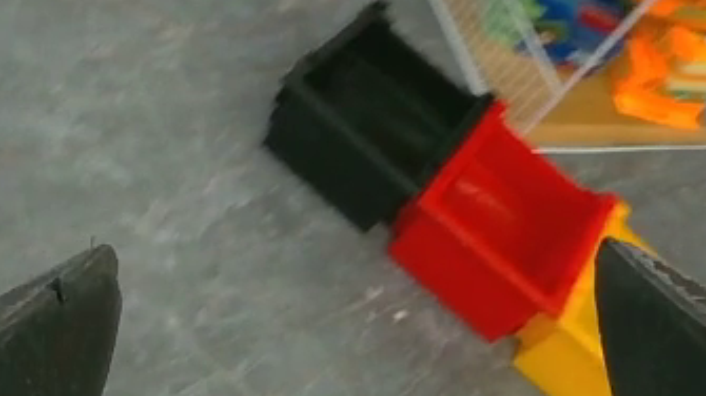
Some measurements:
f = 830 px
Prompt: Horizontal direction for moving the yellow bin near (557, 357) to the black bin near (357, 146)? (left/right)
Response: left

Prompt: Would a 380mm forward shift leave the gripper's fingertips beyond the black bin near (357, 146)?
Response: Yep

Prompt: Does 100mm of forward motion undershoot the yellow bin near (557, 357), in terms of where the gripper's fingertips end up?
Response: Yep

